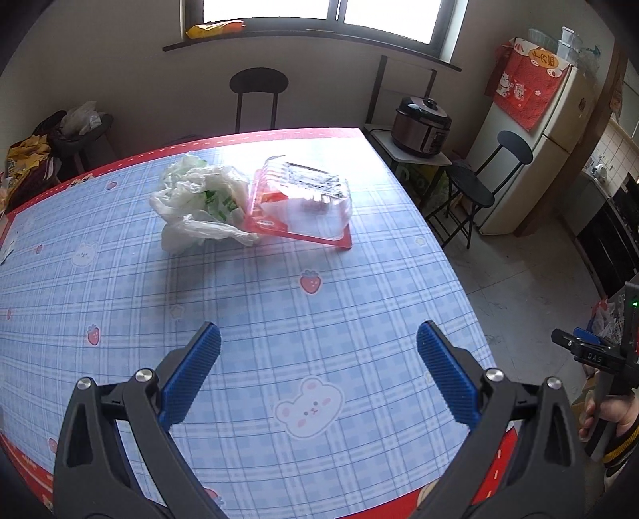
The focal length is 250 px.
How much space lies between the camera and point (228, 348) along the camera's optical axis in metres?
0.230

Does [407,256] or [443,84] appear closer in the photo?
[407,256]

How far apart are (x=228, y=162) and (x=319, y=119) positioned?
978 mm

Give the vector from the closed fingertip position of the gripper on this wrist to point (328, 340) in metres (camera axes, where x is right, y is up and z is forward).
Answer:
(0.009, -0.054, 0.118)

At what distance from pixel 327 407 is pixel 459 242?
4.915 feet

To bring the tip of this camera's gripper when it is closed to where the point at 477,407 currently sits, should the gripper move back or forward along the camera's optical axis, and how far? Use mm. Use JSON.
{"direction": "back", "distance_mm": 74}

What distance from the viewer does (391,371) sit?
0.766ft

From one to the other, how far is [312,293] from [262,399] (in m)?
0.131

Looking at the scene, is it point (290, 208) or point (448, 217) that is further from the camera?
point (448, 217)

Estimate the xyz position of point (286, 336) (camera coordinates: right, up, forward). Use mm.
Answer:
(-34, -84, 246)

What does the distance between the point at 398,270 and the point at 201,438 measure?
11.96 inches

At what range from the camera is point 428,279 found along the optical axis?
0.306 meters

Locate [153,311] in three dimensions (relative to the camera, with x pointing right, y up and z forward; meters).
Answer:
(-0.196, -0.066, 0.236)

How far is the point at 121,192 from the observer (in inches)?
13.44

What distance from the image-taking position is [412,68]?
984 millimetres

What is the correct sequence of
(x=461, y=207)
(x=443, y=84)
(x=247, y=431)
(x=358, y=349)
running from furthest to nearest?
(x=461, y=207), (x=443, y=84), (x=358, y=349), (x=247, y=431)

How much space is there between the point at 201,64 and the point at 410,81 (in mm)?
1094

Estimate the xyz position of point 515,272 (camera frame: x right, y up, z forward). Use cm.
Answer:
(137.4, -11.3, 132.4)

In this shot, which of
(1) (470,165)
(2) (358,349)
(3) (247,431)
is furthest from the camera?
(1) (470,165)

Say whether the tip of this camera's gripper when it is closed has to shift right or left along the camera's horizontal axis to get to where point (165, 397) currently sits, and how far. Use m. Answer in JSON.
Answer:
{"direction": "left", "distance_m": 0.050}

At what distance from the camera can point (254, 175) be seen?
38.9 cm

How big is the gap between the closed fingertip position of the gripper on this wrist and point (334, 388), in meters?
0.132

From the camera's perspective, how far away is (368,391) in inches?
8.65

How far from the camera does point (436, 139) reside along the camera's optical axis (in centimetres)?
97.8

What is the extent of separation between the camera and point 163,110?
0.851 meters

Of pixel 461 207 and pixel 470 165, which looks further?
pixel 461 207

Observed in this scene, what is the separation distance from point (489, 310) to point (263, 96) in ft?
5.431
